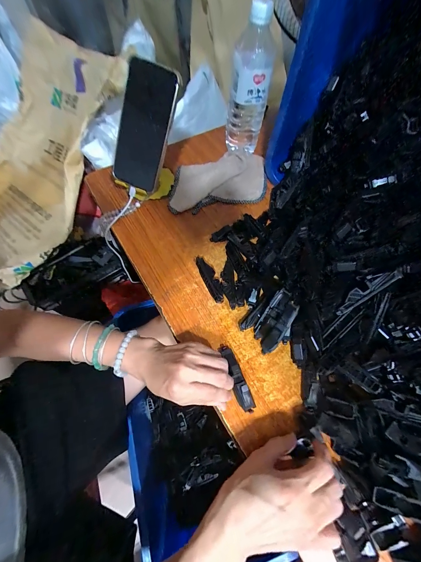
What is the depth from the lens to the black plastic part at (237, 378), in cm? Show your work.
Edge pixels: (223, 345), (250, 412)
Physical size parallel to the image plane ≈ 9.0 cm
Size in pixels = √((250 - 223)² + (412 - 345)²) = 72 px
Focal length ≈ 230 px
Distance = focal length × physical size / size in pixels = 230 × 9.0 / 72 = 28.8 cm
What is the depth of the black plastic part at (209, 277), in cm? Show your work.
Edge pixels: (198, 256), (221, 302)
Physical size parallel to the image plane ≈ 8.0 cm
Size in pixels = √((221 - 198)² + (302 - 256)²) = 51 px
Distance = focal length × physical size / size in pixels = 230 × 8.0 / 51 = 36.1 cm
